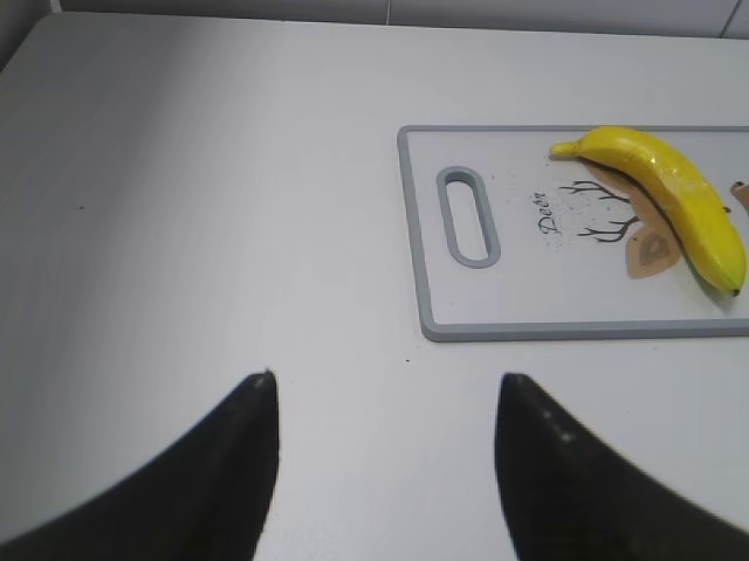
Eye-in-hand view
What is the remaining forward travel for the fingers to reach the board near [527, 332]? Tell me briefly.
Answer: Roughly 253 mm.
Please report the left/right offset of the board near [527, 332] from the gripper. Tell me briefly.
Answer: Roughly 99 mm to the right for the board near [527, 332].
